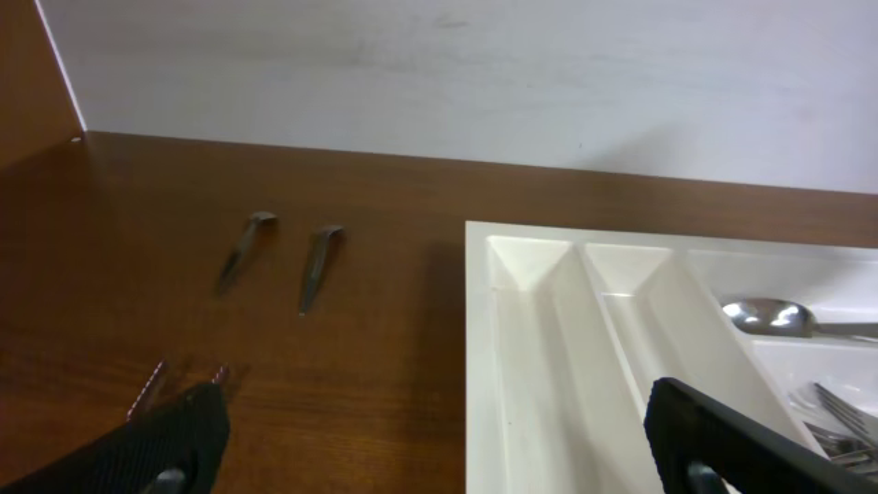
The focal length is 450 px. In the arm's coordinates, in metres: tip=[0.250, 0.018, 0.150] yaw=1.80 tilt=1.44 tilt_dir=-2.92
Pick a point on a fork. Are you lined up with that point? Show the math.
Fork: at (858, 424)
Where the gripper would land if lowered vertically: below the image
Offset right in the image: about 0.275 m
Offset up in the image: about 0.113 m
Image right, in the arm's axes = (cos(yaw), sin(yaw)) = (cos(1.80), sin(1.80)) = (-0.227, 0.974)
Image up, in the arm's axes = (-sin(yaw), cos(yaw)) = (-0.974, -0.227)
Move = offset right * image right + offset up * image up = 0.275 * (-0.227, 0.974) + 0.113 * (-0.974, -0.227) = (-0.172, 0.242) m
New position = tip + move = (0.250, 0.018) + (-0.172, 0.242) = (0.078, 0.260) m
Distance to move = sqrt((-0.172)^2 + 0.242^2) = 0.297 m
Lined up (within 0.02 m)? 0.297 >= 0.02, so no
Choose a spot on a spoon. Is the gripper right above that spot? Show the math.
Spoon: at (763, 316)
Where the gripper would land if lowered vertically: below the image
Offset right in the image: about 0.278 m
Offset up in the image: about 0.215 m
Image right, in the arm's axes = (cos(yaw), sin(yaw)) = (cos(1.80), sin(1.80)) = (-0.227, 0.974)
Image up, in the arm's axes = (-sin(yaw), cos(yaw)) = (-0.974, -0.227)
Move = offset right * image right + offset up * image up = 0.278 * (-0.227, 0.974) + 0.215 * (-0.974, -0.227) = (-0.273, 0.222) m
New position = tip + move = (0.250, 0.018) + (-0.273, 0.222) = (-0.023, 0.240) m
Distance to move = sqrt((-0.273)^2 + 0.222^2) = 0.352 m
Lined up (within 0.02 m)? 0.352 >= 0.02, so no
